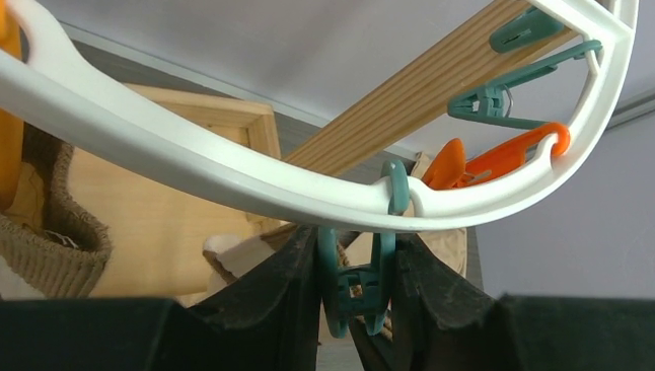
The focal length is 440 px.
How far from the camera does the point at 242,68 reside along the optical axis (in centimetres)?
59.5

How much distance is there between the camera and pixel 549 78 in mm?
603

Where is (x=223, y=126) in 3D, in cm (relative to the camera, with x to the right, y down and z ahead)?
(-13.1, -7.6, 56.7)

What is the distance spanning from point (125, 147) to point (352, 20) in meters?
0.48

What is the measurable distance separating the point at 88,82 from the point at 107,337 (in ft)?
0.20

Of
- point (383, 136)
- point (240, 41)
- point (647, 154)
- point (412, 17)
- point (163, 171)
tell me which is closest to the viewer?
point (163, 171)

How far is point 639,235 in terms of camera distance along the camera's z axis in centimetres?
61.6

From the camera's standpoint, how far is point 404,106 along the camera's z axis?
33.7cm

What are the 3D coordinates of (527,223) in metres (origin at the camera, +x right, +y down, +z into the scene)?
(0.363, 0.069, 0.766)

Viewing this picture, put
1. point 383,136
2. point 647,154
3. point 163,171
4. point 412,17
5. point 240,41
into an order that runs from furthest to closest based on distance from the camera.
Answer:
point 647,154 → point 240,41 → point 412,17 → point 383,136 → point 163,171

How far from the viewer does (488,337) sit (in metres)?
0.04

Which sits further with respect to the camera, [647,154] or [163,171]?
[647,154]

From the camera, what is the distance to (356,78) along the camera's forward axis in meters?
0.62

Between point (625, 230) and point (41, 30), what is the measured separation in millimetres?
757

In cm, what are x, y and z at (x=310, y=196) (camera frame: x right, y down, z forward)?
(-0.3, 0.2, 9.9)

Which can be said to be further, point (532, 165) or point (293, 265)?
point (532, 165)

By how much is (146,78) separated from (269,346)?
54.9 cm

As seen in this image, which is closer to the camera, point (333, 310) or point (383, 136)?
point (333, 310)

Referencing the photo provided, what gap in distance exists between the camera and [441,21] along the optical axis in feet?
1.68

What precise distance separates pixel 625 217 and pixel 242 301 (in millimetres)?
733

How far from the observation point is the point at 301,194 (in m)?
0.10

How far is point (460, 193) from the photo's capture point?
0.391 ft

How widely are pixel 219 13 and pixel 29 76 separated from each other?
472 mm
